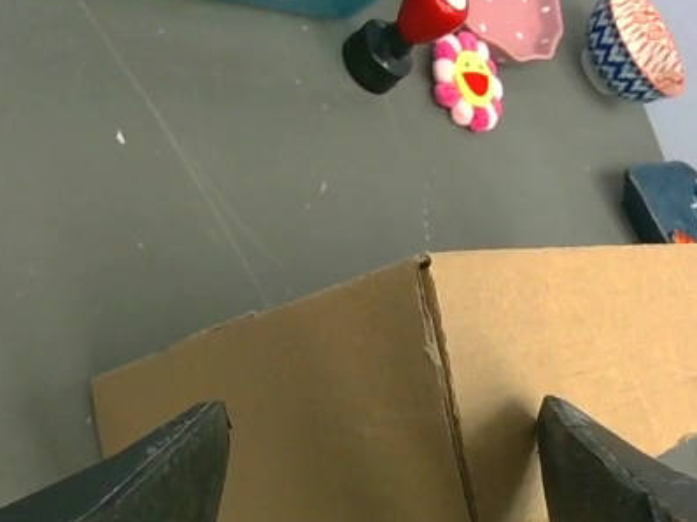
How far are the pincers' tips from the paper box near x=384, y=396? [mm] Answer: About 7 millimetres.
